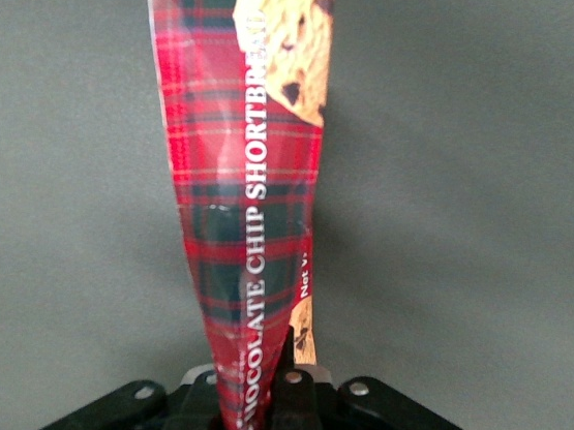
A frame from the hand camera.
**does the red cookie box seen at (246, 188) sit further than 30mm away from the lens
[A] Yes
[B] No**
A

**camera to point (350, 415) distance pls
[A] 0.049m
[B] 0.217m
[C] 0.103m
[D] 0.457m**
C

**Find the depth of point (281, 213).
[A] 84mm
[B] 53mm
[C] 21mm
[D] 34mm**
A

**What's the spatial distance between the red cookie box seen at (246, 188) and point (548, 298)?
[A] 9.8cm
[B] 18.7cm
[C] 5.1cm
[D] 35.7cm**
B

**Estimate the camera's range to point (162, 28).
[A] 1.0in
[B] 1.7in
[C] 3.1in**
C

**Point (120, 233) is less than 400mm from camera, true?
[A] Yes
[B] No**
A

